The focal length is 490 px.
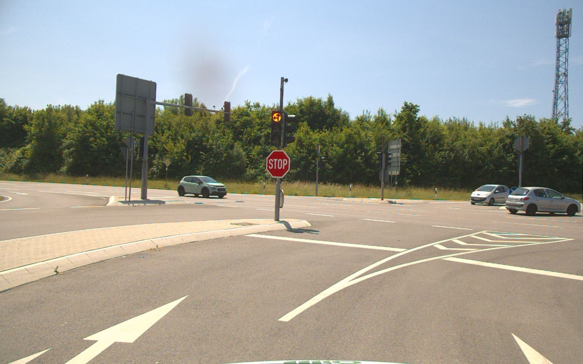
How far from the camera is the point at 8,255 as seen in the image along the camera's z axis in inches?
323

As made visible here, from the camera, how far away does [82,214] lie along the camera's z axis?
18.1 m

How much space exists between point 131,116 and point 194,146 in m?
35.6

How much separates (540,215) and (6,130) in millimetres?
77857

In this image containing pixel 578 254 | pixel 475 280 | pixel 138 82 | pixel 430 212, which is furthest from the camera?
pixel 138 82

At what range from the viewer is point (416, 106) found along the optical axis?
216ft

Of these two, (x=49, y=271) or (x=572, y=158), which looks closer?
(x=49, y=271)

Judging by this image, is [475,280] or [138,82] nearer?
[475,280]

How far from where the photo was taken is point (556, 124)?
2601 inches

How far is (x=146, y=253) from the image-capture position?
9.75 meters

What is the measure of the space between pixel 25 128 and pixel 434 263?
230ft

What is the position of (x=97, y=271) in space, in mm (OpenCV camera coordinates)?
(-3183, 1410, 7861)

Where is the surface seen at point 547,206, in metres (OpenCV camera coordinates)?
(13.18, 1.37, 25.72)

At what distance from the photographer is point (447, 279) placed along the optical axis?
7.98 metres

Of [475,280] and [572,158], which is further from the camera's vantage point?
[572,158]

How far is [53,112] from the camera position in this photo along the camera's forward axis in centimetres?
6717

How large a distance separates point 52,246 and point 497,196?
32227 mm

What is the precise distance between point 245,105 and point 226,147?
34.1ft

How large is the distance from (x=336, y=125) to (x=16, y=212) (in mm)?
52521

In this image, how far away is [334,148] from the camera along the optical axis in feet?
193

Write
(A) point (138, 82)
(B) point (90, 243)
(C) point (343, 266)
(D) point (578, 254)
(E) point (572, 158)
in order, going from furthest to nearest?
(E) point (572, 158)
(A) point (138, 82)
(D) point (578, 254)
(B) point (90, 243)
(C) point (343, 266)

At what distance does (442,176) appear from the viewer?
6156 centimetres

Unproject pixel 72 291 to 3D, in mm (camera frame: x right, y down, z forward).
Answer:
(-2940, 1413, 6446)
